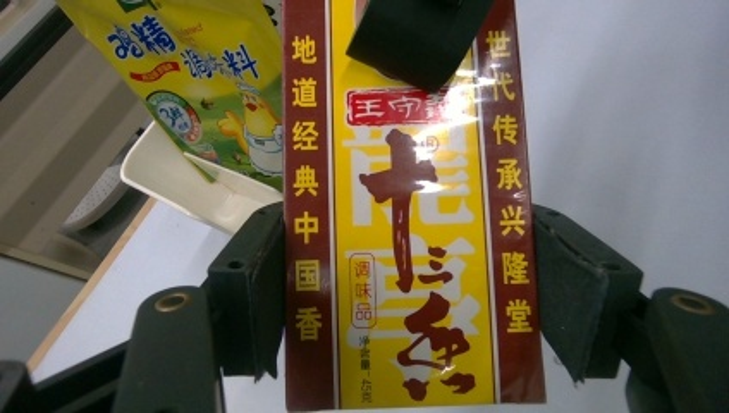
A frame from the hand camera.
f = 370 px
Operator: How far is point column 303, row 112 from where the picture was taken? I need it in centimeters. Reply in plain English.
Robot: 8.2 centimeters.
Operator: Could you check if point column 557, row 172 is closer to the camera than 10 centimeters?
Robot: nope
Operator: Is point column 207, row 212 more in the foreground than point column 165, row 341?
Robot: nope
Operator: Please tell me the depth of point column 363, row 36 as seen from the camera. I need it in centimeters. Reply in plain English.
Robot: Point column 363, row 36 sits about 7.4 centimeters away.
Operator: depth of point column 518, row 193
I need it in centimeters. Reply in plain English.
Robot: It's 8.0 centimeters away.
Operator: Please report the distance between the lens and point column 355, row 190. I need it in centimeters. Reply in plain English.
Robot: I'd estimate 8.0 centimeters.
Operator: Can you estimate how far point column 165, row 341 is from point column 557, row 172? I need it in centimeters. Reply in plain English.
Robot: I get 22.5 centimeters.
